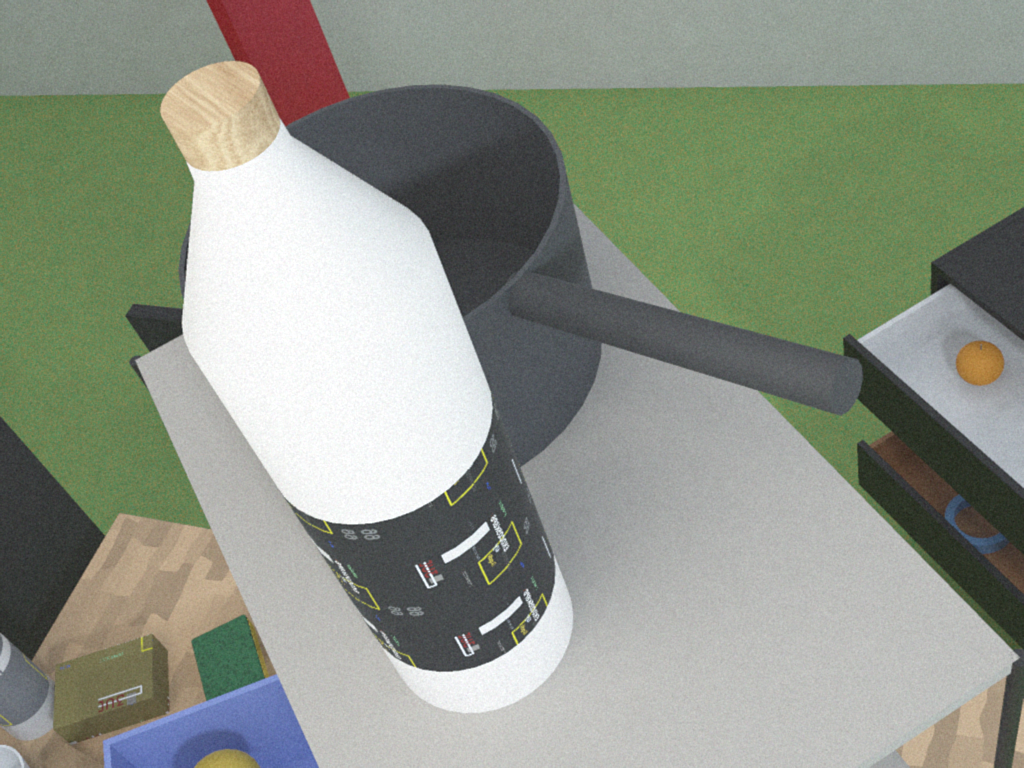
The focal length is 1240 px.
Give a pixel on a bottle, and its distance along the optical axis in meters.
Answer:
(364, 399), 0.394 meters

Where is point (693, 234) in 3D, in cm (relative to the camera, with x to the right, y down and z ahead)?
(42.2, -34.7, 288.4)

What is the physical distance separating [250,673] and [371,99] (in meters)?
0.932

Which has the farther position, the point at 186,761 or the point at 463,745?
the point at 186,761

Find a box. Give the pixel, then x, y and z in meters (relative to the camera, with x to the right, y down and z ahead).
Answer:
(111,689), at (-0.469, 0.357, 1.452)

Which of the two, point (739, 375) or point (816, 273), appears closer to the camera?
point (739, 375)

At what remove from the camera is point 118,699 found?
4.727 ft

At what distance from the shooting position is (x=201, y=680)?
1449mm

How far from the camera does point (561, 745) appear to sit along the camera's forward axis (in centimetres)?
53.6

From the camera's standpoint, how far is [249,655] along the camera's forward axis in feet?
4.775

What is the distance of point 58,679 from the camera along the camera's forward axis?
58.22 inches

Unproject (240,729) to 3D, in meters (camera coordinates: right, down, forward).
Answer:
(-0.285, 0.363, 1.305)

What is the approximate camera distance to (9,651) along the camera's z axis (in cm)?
141.5

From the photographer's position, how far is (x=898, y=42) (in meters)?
2.957

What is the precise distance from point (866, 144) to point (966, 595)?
1219mm

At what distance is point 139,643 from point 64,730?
0.126 metres

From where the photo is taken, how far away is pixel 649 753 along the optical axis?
525 mm

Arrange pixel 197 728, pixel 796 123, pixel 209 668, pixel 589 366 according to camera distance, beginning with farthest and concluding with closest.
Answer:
pixel 796 123 → pixel 209 668 → pixel 197 728 → pixel 589 366

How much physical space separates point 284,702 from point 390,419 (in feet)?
3.160
